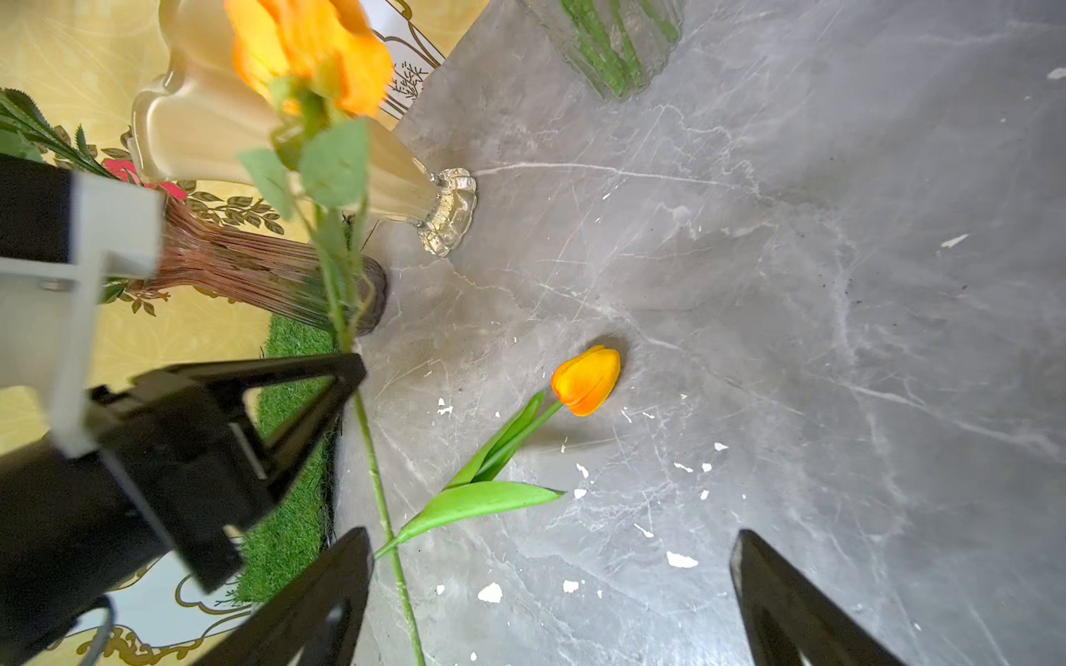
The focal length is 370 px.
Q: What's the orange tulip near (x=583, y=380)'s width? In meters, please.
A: 0.032 m.
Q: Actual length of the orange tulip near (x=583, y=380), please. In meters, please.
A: 0.046 m.
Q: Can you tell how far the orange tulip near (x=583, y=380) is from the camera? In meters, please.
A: 0.234 m.
